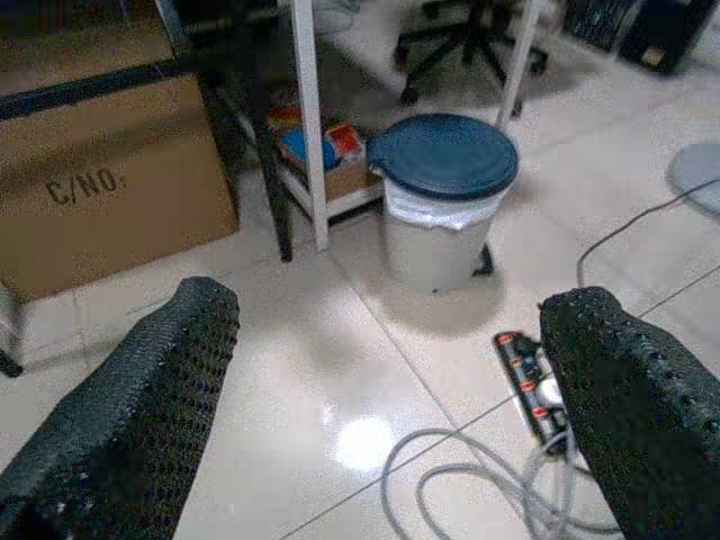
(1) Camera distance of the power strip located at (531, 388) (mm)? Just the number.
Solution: 835
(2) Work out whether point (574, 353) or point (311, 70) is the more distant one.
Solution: point (311, 70)
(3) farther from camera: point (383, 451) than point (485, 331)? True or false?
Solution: False
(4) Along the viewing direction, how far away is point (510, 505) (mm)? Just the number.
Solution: 724
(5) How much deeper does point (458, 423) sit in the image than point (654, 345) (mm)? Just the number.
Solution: 737
